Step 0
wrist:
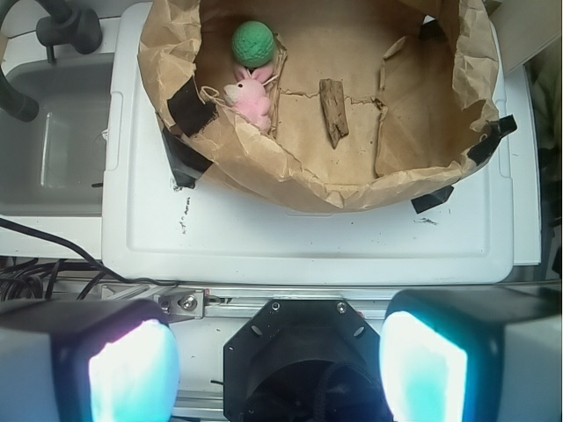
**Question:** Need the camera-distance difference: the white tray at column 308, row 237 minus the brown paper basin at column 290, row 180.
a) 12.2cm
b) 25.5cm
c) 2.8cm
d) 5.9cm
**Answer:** a

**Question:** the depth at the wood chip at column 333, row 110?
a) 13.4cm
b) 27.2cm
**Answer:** b

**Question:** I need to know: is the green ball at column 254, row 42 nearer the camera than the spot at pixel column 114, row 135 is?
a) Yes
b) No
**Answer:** a

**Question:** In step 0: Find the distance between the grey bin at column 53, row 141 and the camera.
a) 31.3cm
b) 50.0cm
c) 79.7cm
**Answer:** a

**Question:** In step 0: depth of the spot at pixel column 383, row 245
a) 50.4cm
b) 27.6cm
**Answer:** b

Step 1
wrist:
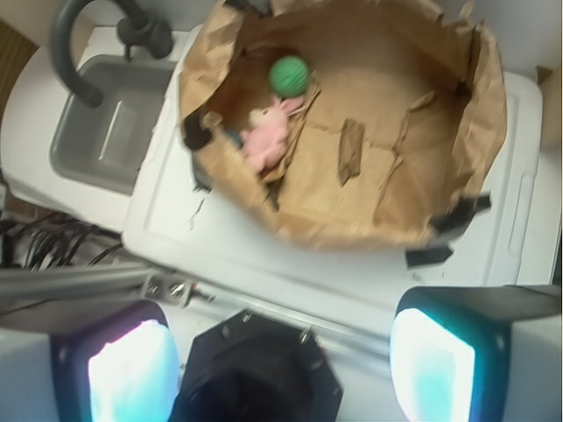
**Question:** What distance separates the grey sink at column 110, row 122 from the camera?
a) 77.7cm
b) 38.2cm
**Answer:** b

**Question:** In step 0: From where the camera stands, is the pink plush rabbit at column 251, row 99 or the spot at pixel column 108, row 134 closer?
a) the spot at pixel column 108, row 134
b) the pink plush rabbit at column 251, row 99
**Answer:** b

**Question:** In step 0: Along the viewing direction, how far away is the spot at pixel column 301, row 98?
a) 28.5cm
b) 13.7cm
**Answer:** a

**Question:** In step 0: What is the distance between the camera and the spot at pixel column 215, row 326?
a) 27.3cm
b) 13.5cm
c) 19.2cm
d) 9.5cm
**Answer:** a

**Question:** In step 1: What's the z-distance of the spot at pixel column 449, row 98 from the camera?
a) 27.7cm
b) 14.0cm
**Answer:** a

